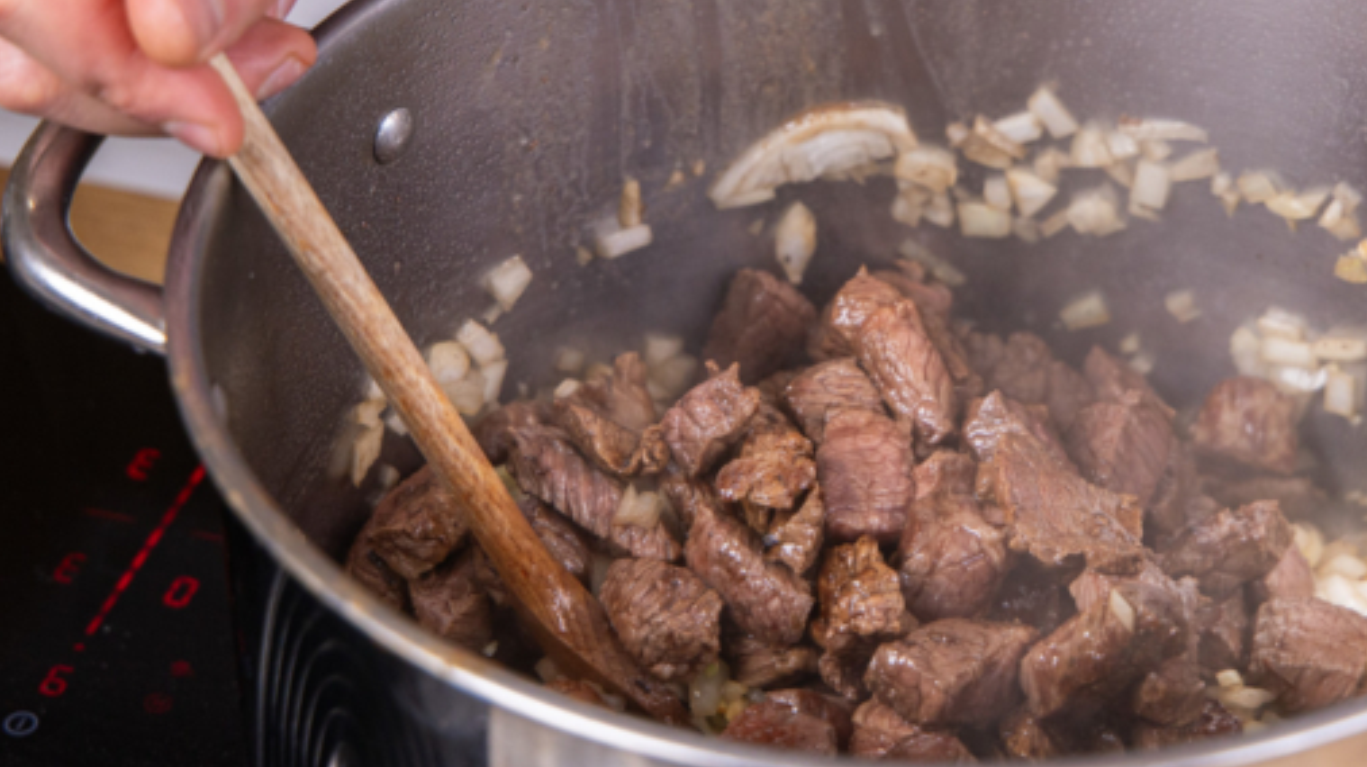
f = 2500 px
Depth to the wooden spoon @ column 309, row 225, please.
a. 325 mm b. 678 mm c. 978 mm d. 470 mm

d

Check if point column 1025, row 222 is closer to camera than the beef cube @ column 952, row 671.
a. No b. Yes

a

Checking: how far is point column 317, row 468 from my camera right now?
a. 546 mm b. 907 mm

a

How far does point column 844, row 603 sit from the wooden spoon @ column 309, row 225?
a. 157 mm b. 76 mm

a

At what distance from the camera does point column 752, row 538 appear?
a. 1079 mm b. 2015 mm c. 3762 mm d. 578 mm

d

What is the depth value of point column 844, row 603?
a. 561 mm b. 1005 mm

a

